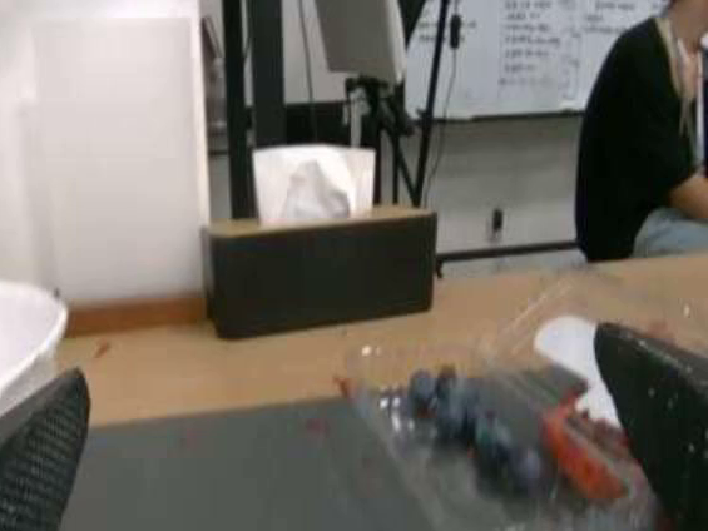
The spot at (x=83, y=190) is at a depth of 58 cm.
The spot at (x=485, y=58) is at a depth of 263 cm.
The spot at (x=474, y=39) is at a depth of 261 cm.
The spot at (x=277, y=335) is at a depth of 58 cm.
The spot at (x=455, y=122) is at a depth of 267 cm.
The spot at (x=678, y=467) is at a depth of 10 cm.
